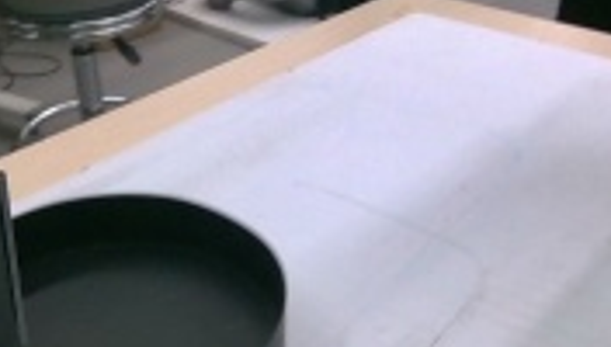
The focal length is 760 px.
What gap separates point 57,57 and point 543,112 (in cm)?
199.2

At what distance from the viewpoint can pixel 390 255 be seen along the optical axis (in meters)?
0.39

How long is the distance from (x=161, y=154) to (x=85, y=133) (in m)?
0.09

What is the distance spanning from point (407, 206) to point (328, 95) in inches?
6.08

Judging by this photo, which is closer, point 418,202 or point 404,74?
point 418,202

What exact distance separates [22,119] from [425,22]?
1.34 m

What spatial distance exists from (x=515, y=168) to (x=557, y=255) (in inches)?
3.53

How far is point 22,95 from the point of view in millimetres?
2046

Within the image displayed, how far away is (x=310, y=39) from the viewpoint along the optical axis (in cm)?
71.8

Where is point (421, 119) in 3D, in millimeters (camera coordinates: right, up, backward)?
(81, 38, -528)

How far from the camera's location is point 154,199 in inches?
14.84

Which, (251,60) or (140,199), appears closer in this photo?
(140,199)

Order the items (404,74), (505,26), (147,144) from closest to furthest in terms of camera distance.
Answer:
(147,144) < (404,74) < (505,26)

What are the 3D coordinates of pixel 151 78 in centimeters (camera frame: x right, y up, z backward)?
(-44.3, 27.5, -215.7)

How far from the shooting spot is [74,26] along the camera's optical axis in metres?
1.28

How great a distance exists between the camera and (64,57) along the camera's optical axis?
2.28 m

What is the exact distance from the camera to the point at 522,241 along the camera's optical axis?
40.5 cm

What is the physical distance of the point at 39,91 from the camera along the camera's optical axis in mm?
2063

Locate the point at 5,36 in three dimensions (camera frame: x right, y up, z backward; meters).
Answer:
(-0.971, 0.445, -2.422)

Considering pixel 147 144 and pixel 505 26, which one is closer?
pixel 147 144

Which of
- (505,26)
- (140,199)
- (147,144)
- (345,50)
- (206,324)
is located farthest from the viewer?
(505,26)

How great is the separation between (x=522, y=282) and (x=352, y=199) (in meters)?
0.11

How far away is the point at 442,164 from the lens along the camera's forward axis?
1.557ft
